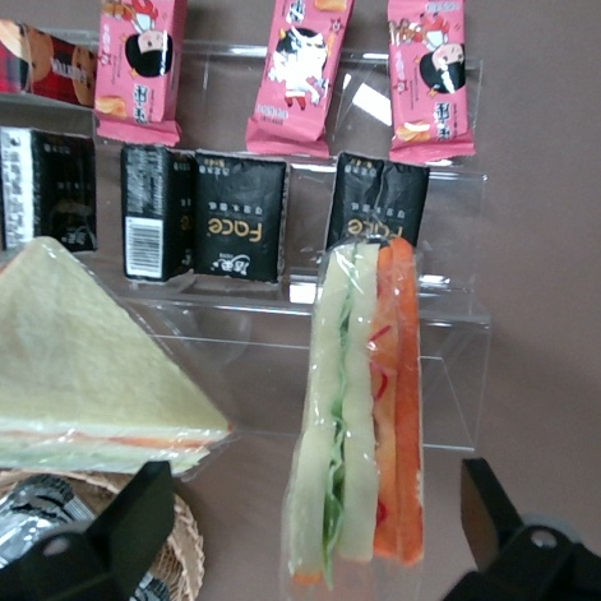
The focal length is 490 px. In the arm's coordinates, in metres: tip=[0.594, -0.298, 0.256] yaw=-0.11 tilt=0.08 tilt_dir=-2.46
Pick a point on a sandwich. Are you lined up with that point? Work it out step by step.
Sandwich: pixel (56, 383)
Where the gripper would land: (336, 401)
Error right in the image: about -0.121 m
Error up in the image: about 0.008 m
Image right, in the arm's axes = (cos(yaw), sin(yaw)) = (cos(-0.11), sin(-0.11)) = (0.994, -0.110)
Image up, in the arm's axes = (-sin(yaw), cos(yaw)) = (0.110, 0.994)
Move = error right * image right + error up * image up = -0.121 * (0.994, -0.110) + 0.008 * (0.110, 0.994) = (-0.119, 0.021) m
New position = tip + move = (0.594, -0.298) + (-0.119, 0.021) = (0.475, -0.277) m
Distance to move = sqrt((-0.119)^2 + 0.021^2) = 0.121 m
Lined up (within 0.02 m)? 0.121 >= 0.02, so no
